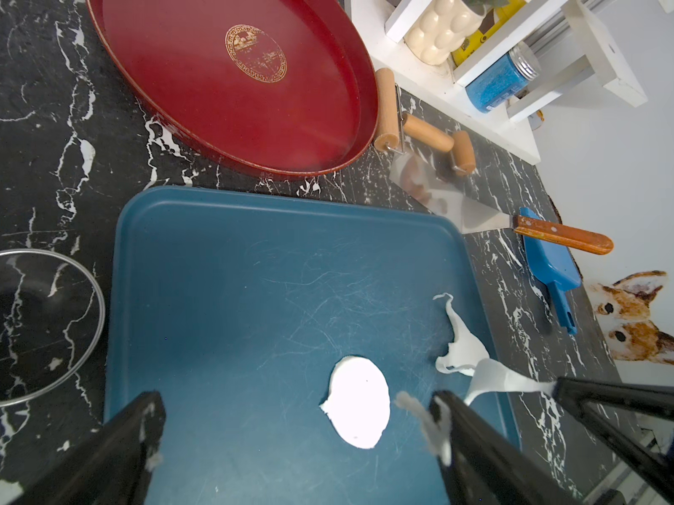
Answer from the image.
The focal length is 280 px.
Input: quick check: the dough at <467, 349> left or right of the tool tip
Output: That's right.
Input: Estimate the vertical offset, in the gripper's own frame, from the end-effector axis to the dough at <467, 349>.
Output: Move the gripper 6 in down.
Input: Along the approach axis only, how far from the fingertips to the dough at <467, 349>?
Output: The dough at <467, 349> is 6 in ahead.
